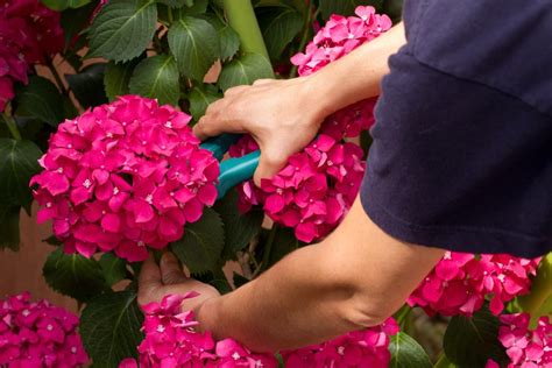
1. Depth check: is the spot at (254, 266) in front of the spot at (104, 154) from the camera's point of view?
Nope.
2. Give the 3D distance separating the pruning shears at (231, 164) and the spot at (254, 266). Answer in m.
0.27
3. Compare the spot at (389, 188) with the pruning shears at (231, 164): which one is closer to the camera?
spot at (389, 188)
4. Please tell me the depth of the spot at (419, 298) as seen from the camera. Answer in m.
1.83
